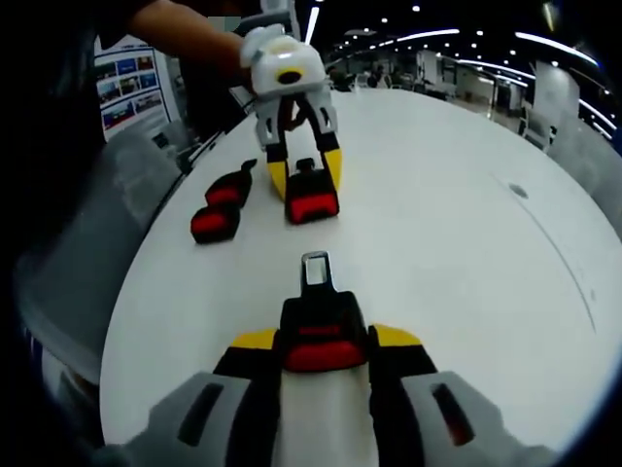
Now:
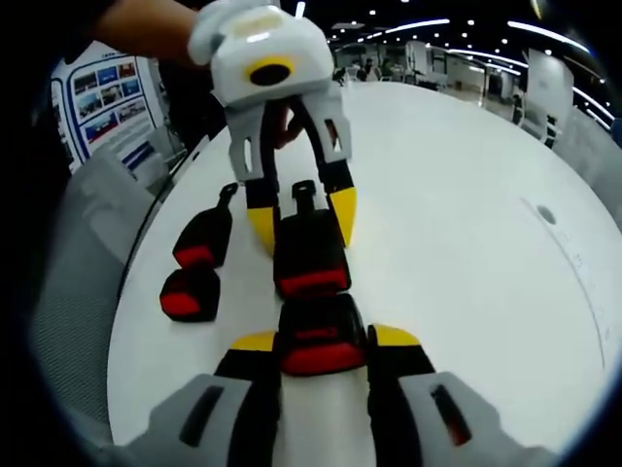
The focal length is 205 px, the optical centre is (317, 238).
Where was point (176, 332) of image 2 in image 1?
[198, 252]
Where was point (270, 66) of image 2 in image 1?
[290, 72]
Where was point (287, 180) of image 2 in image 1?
[296, 157]
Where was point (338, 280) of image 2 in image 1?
[330, 206]
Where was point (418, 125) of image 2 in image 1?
[412, 123]
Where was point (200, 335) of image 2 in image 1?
[219, 250]
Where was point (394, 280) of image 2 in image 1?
[371, 212]
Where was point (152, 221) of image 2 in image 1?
[177, 188]
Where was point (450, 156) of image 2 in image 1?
[433, 145]
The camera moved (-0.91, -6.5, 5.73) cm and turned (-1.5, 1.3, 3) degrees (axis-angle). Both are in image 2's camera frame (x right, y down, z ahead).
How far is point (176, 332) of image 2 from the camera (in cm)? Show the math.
In image 1: (198, 252)
Lens distortion: too large to triangulate
Estimated depth ≈ 13.4 cm
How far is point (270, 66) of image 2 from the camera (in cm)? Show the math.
In image 1: (290, 72)
Lens distortion: too large to triangulate
Estimated depth ≈ 7.6 cm
